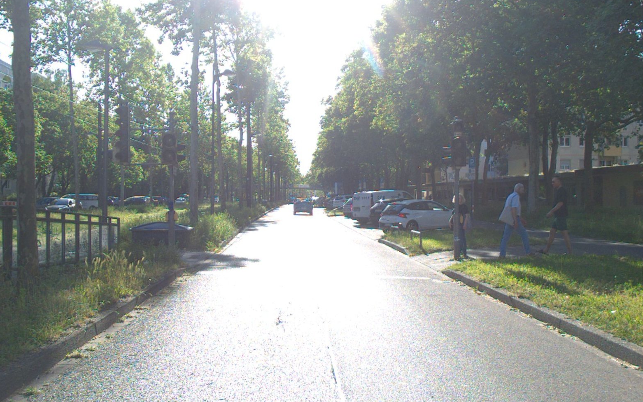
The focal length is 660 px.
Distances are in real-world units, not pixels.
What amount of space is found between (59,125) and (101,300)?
236 feet

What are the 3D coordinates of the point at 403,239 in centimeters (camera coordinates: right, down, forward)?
(267, 121, 2173)

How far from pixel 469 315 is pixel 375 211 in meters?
26.8

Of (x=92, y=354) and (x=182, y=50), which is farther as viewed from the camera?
(x=182, y=50)

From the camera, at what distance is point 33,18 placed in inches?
318

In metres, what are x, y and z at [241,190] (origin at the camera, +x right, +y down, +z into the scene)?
(-5.49, -0.65, 45.76)

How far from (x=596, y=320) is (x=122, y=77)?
5384cm

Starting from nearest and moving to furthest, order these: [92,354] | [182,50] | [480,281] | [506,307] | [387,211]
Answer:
[92,354] < [506,307] < [480,281] < [387,211] < [182,50]

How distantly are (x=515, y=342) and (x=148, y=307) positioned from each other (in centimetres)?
482

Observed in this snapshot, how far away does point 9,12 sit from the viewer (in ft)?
25.5

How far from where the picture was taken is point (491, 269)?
1276cm

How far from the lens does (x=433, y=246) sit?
19.5 metres

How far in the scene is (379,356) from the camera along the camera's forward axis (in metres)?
6.64

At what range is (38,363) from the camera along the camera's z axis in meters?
5.65

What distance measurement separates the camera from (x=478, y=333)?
7.83 m

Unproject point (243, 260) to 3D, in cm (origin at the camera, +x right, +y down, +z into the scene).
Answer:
(-192, 139, 1622)

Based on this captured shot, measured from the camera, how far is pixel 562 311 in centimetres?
863

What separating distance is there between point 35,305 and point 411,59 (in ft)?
97.6

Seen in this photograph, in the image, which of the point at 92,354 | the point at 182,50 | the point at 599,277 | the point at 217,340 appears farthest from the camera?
the point at 182,50

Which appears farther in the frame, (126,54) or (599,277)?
(126,54)

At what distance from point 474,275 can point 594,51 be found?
64.4 ft

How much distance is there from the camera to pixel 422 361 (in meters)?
6.43

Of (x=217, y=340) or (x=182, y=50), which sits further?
(x=182, y=50)
